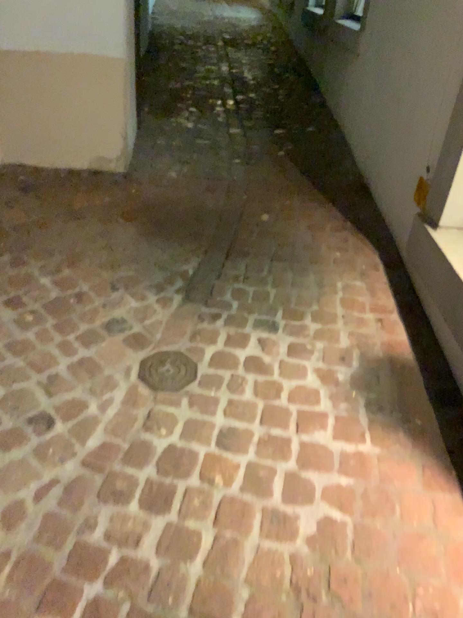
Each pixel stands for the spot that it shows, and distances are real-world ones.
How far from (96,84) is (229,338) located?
1.56 meters

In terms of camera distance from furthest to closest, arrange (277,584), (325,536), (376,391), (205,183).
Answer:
(205,183), (376,391), (325,536), (277,584)

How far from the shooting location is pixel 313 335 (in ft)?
6.22

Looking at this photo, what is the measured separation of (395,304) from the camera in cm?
208

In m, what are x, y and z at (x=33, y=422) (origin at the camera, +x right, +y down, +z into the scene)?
(-0.56, 0.34, 1.48)

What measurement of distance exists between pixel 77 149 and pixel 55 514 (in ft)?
6.56

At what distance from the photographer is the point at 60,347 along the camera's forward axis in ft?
5.67

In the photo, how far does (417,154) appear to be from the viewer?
225cm

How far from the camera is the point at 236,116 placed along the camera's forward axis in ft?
13.1

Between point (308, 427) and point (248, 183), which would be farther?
point (248, 183)

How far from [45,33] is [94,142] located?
21.1 inches

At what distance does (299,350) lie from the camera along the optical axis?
71.9 inches

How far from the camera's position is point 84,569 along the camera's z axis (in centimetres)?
117

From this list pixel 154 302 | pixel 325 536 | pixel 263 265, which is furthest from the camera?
pixel 263 265

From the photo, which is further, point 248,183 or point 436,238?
point 248,183

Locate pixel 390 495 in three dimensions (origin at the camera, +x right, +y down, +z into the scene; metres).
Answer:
(0.43, 0.51, 1.37)

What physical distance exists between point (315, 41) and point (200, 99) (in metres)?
1.20

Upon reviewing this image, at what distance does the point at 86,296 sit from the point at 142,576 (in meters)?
1.08

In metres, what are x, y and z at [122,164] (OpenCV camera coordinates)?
(-0.59, -0.76, 2.84)

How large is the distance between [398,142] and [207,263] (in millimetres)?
1128

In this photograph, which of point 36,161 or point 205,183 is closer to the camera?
point 36,161

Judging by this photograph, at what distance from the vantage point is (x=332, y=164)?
10.8 ft

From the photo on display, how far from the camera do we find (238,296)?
2.08m
